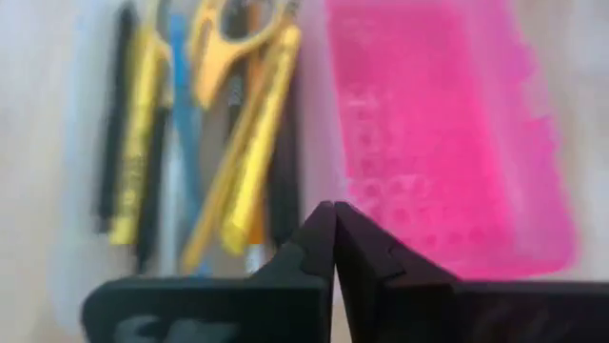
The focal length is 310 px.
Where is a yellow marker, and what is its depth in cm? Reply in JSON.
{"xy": [250, 182], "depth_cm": 16.8}
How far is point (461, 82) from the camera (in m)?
0.229
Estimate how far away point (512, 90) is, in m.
0.213
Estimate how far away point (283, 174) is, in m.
0.181
